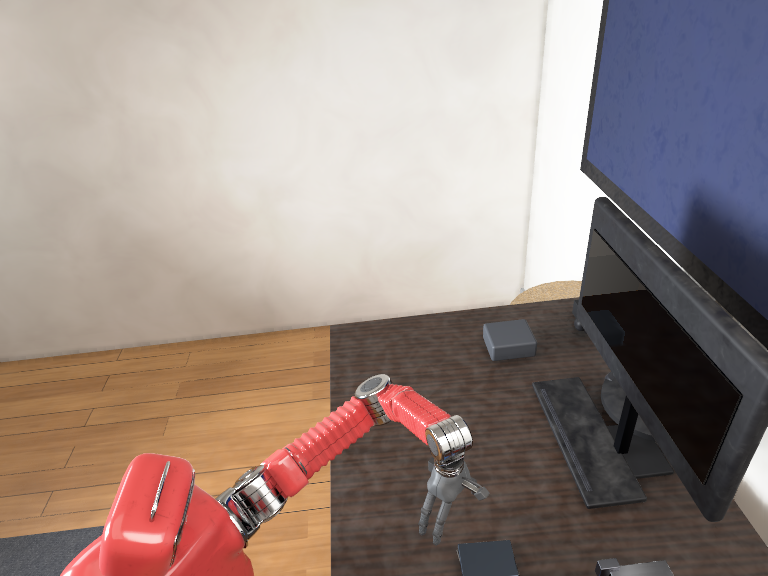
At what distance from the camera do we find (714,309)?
1028mm

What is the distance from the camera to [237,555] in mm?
1147

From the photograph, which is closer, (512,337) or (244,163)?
(512,337)

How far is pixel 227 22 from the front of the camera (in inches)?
93.77

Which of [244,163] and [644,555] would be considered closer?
[644,555]

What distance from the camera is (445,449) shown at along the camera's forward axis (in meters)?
1.010

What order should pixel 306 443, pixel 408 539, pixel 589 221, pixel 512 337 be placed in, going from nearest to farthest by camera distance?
pixel 306 443 < pixel 408 539 < pixel 512 337 < pixel 589 221

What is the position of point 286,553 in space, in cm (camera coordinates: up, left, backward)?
(-106.8, 39.2, -215.3)

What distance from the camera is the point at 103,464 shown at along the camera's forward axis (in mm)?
2596

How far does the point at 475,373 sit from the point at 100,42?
216.9 centimetres

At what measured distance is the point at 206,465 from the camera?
100.15 inches

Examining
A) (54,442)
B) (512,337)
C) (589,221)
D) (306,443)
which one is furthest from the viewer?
(54,442)

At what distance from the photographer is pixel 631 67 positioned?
1753 mm

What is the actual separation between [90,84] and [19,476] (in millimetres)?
1892

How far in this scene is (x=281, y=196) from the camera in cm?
286.2

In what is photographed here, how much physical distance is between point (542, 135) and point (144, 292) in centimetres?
237.5

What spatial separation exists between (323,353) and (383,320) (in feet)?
3.657

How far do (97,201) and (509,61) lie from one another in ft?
7.228

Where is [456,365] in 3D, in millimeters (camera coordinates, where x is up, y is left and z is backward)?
(-272, -255, -1880)

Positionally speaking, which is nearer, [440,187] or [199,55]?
[199,55]

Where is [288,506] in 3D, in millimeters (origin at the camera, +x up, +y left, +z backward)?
(-951, 415, -2329)

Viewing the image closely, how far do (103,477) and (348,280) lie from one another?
160.3cm

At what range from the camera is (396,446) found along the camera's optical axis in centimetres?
161.0
